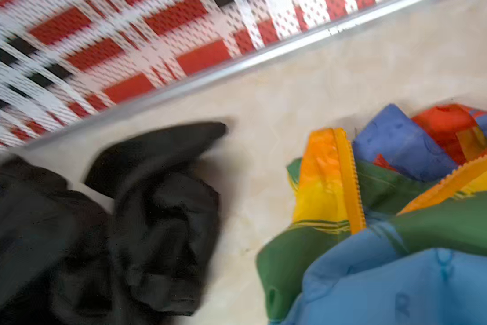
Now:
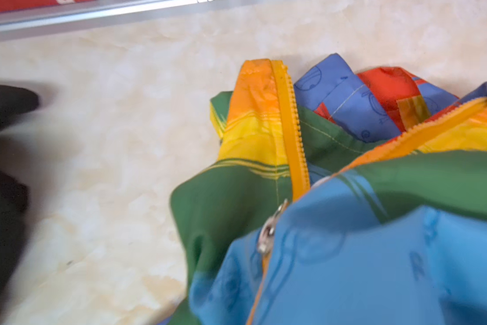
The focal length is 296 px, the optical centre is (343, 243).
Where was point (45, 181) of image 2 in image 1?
[230, 189]
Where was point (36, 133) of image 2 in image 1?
[224, 154]
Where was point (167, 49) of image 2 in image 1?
[311, 76]
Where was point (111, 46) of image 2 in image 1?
[270, 82]
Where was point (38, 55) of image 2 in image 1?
[223, 97]
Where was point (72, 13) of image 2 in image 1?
[243, 61]
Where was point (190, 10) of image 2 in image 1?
[328, 41]
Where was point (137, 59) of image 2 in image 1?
[289, 89]
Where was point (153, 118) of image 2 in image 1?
[302, 134]
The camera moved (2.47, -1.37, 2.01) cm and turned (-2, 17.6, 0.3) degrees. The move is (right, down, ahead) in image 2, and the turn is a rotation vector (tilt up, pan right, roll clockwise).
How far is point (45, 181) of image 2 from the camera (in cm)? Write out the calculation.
In image 1: (230, 189)
Lens distortion: small
Corrected for the turn = (230, 189) rotated by (2, -17.6, -0.3) degrees = (106, 168)
Disparity in x = 106 - 45 = 61 px
Pixels from centre = 106 - 343 = -237 px
Depth = (focal length × move right - pixels from centre × move ahead) / disparity = (296 × 2.47 - (-237) × 2.01) / 61 = (731.12 - (-476.37)) / 61 = 1207.49 / 61 = 19.8 cm
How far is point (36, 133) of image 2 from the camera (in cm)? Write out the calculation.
In image 1: (224, 154)
Lens distortion: small, but non-square pixels can throw off triangulation
Depth by eye ≈ 20.7 cm
